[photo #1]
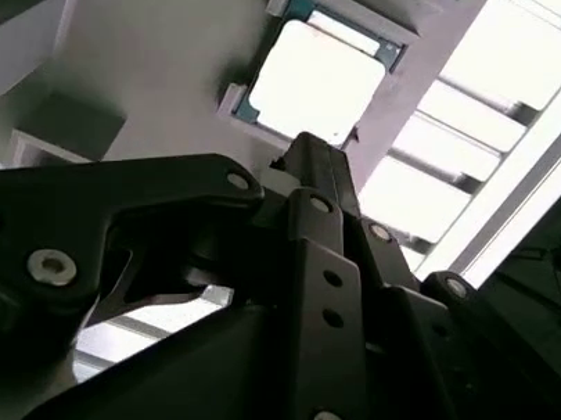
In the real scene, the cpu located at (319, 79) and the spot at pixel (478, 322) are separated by 123 millimeters, point to point.
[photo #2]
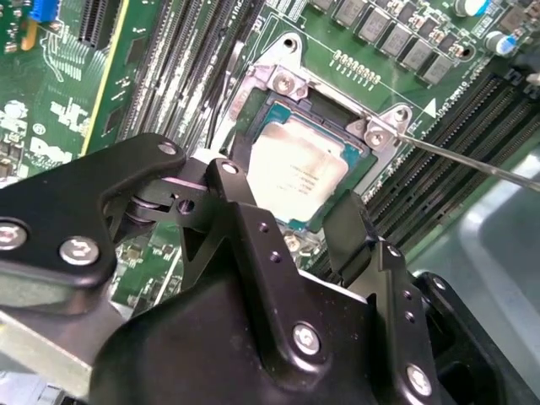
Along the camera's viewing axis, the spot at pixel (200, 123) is 149 millimeters out.
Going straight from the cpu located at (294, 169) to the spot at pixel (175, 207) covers 64 millimeters.
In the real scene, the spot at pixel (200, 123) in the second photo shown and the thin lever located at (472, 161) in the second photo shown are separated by 107 millimeters, point to point.
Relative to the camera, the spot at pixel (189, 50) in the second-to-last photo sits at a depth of 220 millimeters.
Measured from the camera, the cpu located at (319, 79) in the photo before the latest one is 209 millimeters away.
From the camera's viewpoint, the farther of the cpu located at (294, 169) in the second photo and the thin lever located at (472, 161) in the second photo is the cpu.
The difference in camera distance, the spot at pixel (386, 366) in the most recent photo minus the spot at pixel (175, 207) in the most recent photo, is -35 millimeters.
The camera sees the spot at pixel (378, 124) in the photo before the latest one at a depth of 235 millimeters.
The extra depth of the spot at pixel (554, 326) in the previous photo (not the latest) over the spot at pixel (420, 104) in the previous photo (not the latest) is 1175 millimeters.
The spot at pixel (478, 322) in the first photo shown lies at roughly 113 millimeters from the camera.
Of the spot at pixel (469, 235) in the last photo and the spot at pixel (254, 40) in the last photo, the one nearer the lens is the spot at pixel (254, 40) in the last photo.
